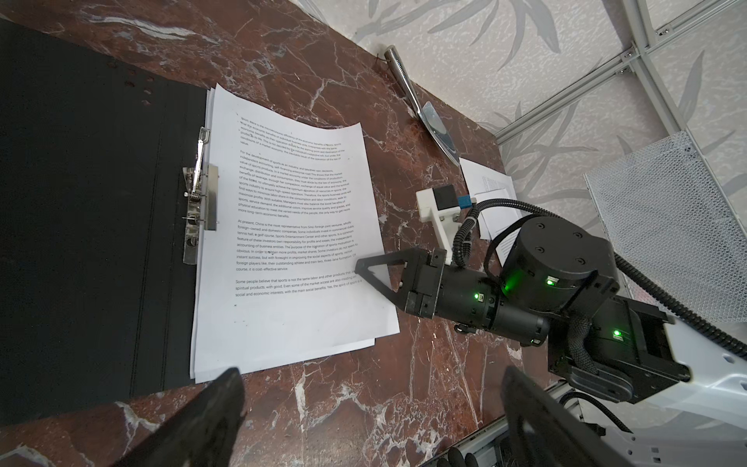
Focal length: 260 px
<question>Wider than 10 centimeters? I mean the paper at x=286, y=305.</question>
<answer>Yes</answer>
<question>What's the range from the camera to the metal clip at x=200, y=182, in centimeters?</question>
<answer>Estimated at 28.4 centimeters.</answer>
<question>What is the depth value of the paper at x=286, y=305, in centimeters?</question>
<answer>It's 30.6 centimeters away.</answer>
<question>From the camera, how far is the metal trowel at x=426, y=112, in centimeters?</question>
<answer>Roughly 61.3 centimeters from the viewpoint.</answer>
